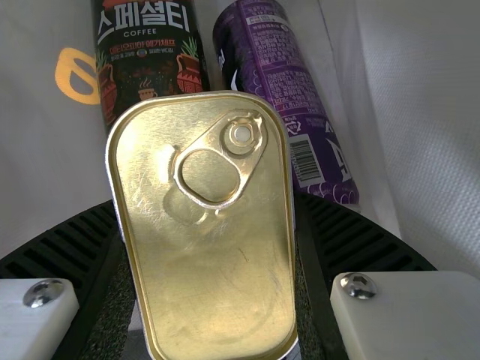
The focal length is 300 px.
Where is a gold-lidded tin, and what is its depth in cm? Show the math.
Position in the image: (199, 170)
Edges: (122, 232), (292, 223)
Apparent size = sqrt((292 - 122)^2 + (232 - 223)^2) = 170 px
True size ≈ 5.3 cm
Distance from the camera = focal length * true size / apparent size = 300 * 5.3 / 170 = 9.4 cm
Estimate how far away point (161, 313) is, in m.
0.095
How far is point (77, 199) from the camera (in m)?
0.194
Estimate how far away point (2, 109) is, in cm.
20.9
